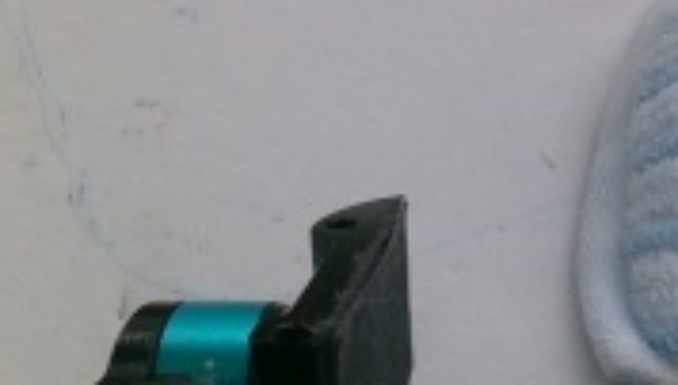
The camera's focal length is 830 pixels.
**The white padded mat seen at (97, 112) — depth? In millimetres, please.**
187mm

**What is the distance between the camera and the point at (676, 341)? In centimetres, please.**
13.8cm

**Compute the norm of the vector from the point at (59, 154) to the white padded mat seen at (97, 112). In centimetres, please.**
1.4cm

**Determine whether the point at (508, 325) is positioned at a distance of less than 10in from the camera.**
Yes

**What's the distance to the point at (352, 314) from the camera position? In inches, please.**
3.1in

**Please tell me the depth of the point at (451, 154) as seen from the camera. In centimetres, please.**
17.9cm

